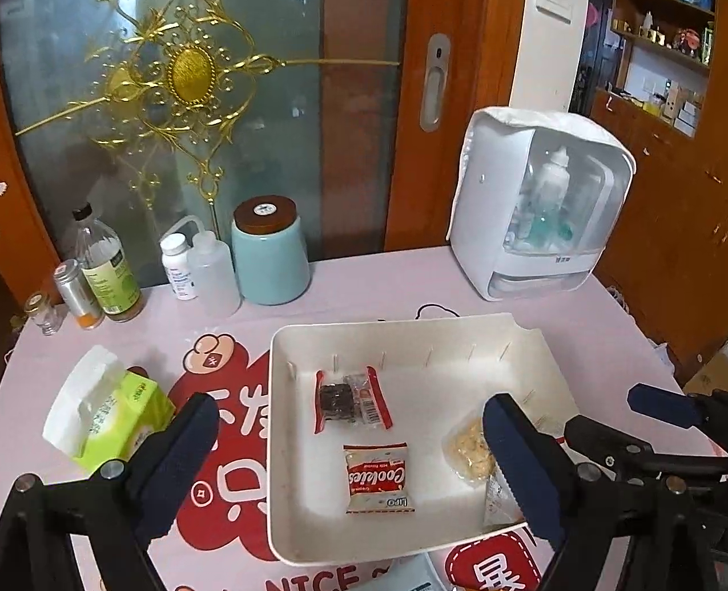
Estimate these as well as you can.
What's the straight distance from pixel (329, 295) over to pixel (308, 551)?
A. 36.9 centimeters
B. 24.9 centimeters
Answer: A. 36.9 centimeters
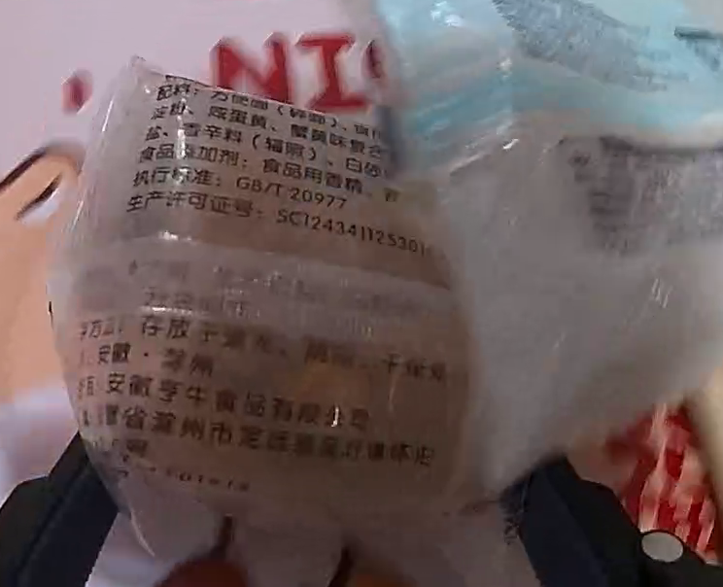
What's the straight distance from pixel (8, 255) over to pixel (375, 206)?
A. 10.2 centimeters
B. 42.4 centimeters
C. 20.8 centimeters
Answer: A. 10.2 centimeters
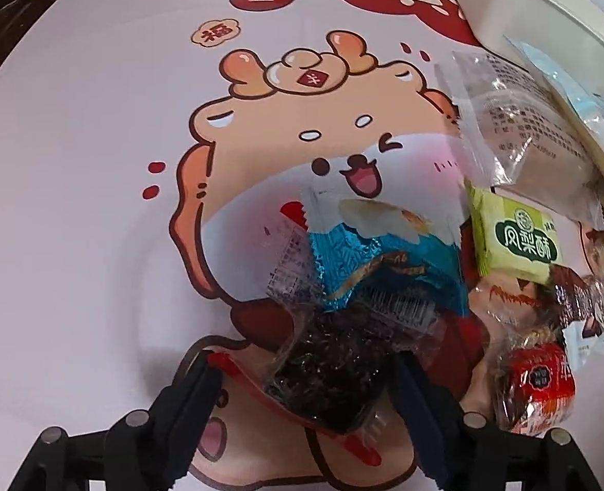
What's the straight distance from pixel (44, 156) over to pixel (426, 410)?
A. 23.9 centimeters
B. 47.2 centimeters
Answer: A. 23.9 centimeters
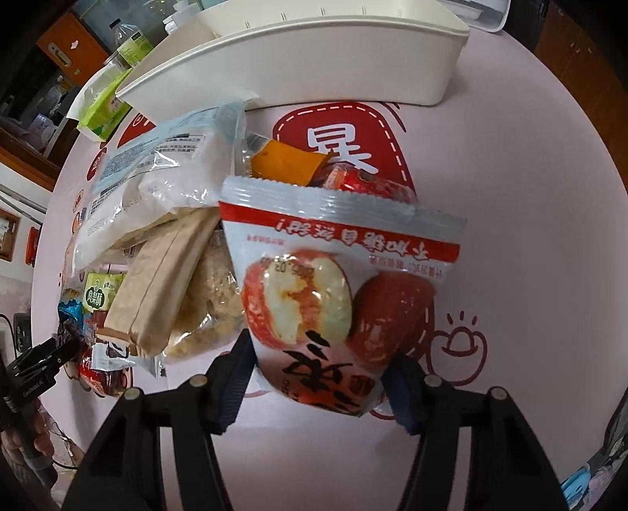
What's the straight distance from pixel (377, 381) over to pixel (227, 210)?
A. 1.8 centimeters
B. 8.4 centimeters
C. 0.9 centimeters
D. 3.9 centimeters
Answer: B. 8.4 centimeters
